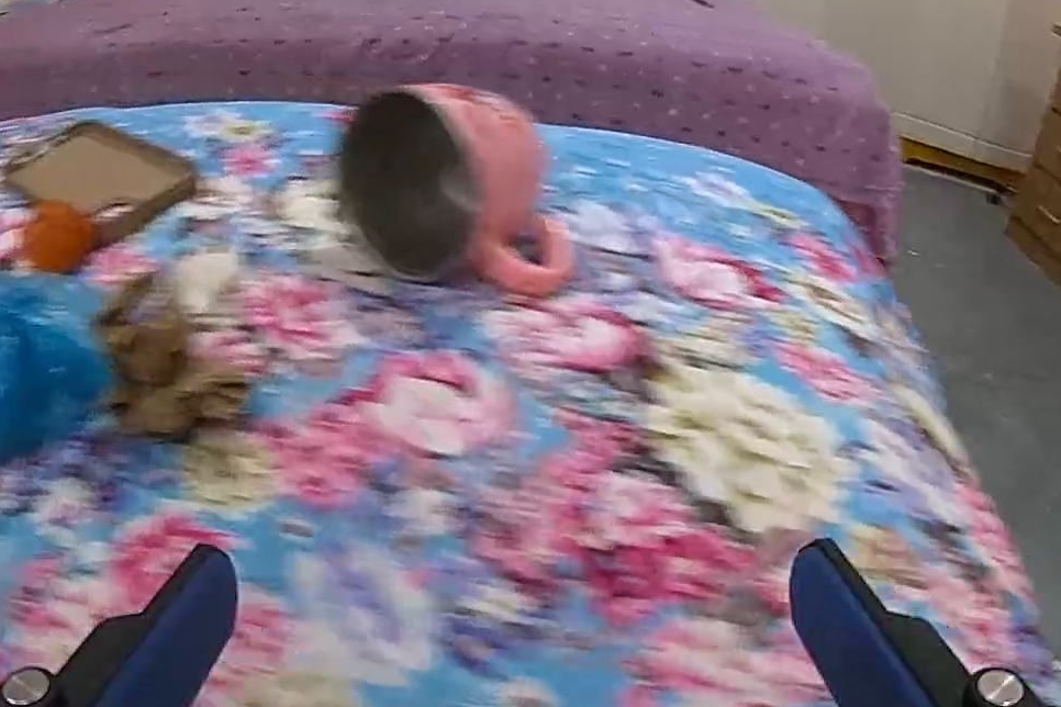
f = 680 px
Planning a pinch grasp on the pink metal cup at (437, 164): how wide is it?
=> About 3.4 inches across.
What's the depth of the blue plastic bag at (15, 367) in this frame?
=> About 5.9 inches.
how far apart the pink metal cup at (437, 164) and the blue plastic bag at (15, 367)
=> roughly 7.0 inches
